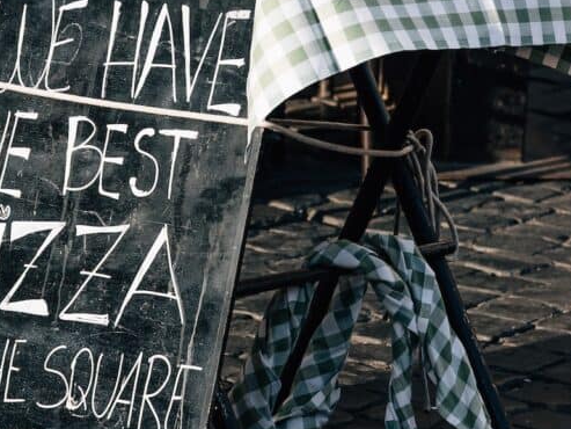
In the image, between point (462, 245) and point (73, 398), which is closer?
point (73, 398)

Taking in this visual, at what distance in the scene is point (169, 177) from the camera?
760cm

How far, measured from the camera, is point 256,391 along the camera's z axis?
27.7 ft

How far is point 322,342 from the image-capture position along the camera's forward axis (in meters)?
8.39

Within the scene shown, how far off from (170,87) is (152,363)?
487 millimetres

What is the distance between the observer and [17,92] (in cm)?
792

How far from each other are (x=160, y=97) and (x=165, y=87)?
0.02 m

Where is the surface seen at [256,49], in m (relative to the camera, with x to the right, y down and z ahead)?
(-0.05, -0.28, 7.24)

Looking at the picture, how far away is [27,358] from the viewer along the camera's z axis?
782 centimetres

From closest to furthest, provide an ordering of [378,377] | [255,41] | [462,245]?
1. [255,41]
2. [378,377]
3. [462,245]

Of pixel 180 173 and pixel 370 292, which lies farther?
pixel 370 292

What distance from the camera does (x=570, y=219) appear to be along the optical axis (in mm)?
11849

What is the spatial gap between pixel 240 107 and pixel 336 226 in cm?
410

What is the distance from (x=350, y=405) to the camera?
924 cm

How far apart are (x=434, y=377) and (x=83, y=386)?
34.6 inches

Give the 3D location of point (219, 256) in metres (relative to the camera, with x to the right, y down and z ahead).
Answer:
(-0.11, 0.07, 7.48)

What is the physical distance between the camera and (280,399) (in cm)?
864

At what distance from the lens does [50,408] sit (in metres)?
7.77

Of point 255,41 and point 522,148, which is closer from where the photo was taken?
point 255,41

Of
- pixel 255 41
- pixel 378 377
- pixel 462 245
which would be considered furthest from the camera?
pixel 462 245

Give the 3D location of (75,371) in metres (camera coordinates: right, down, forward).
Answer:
(-0.38, 0.28, 7.75)

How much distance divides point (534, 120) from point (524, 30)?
6.19 m

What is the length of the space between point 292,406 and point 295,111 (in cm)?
490
